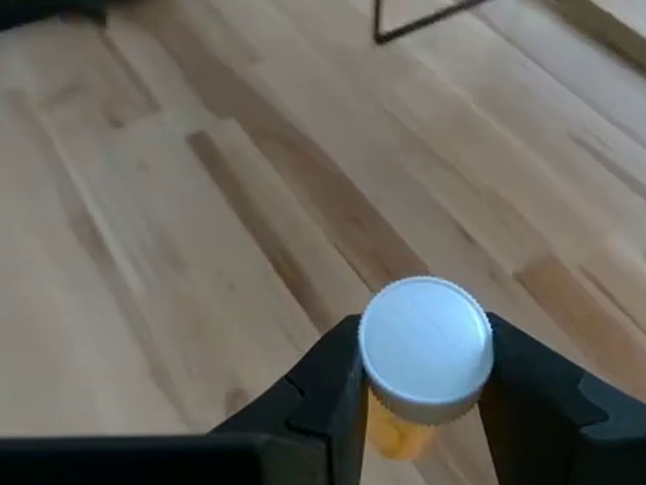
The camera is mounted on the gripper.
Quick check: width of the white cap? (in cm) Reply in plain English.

The white cap: about 2.6 centimetres.

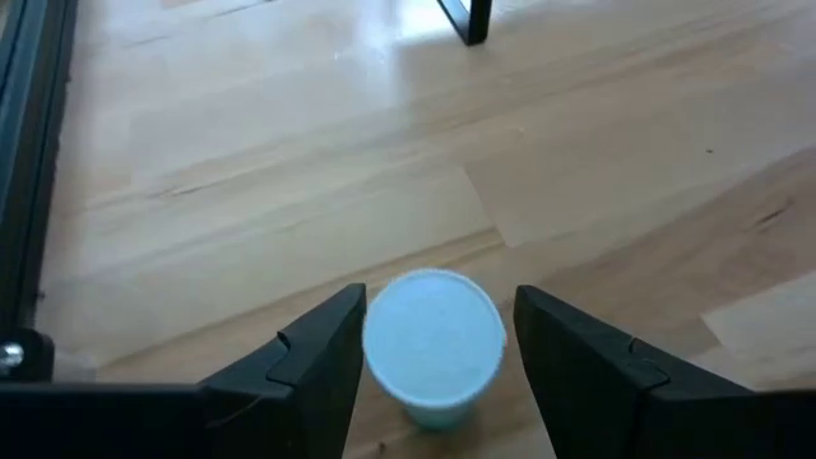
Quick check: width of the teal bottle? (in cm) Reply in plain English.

The teal bottle: about 2.5 centimetres.

